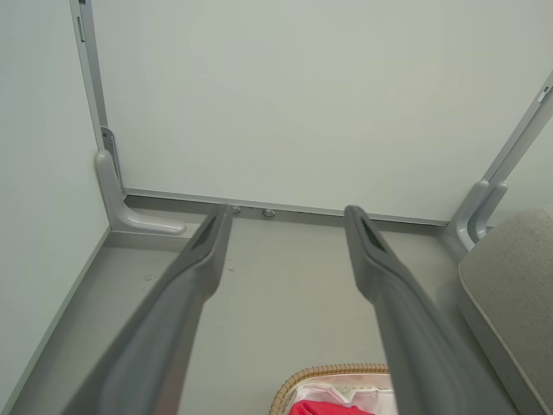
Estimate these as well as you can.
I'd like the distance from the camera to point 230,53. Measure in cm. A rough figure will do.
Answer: 53
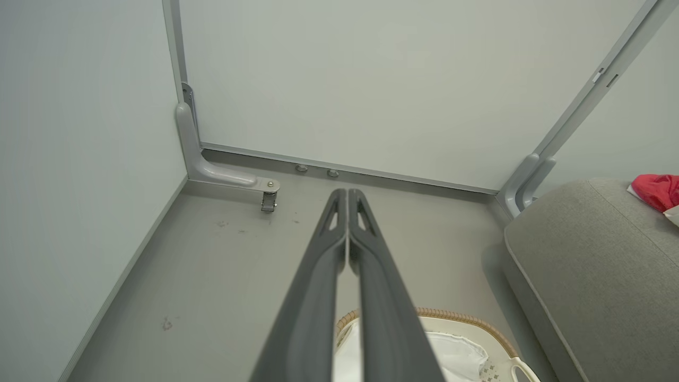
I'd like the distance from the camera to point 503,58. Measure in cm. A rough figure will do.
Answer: 59
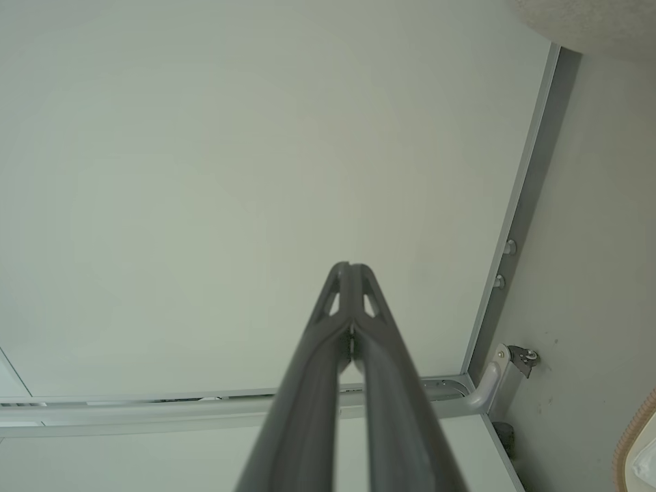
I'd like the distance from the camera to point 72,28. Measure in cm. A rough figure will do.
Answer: 51
